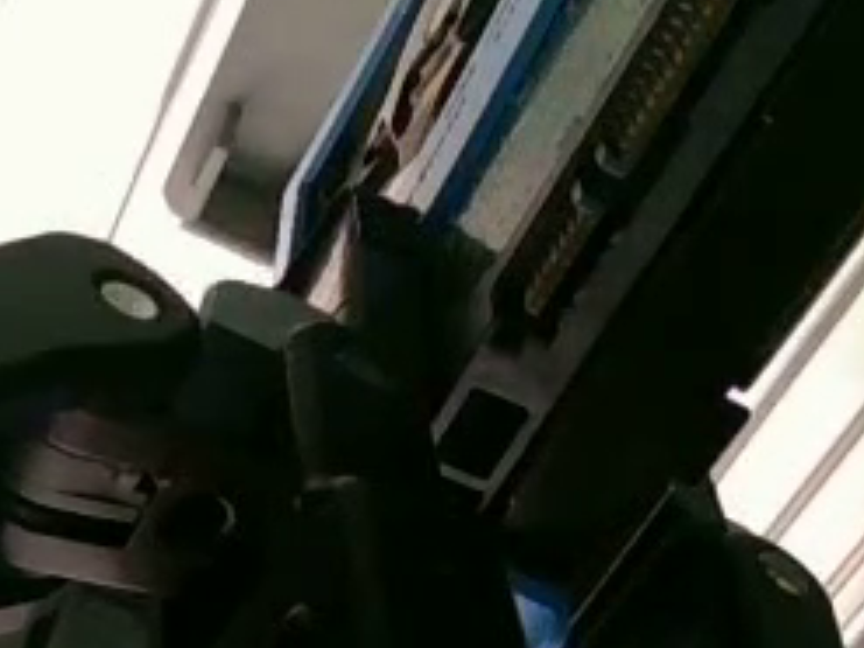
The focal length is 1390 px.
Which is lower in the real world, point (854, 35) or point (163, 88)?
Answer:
point (163, 88)
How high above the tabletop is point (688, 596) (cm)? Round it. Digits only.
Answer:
38
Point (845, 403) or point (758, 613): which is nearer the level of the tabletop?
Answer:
point (845, 403)
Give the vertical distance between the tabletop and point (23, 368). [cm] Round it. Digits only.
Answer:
40
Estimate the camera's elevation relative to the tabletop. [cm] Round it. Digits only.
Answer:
48
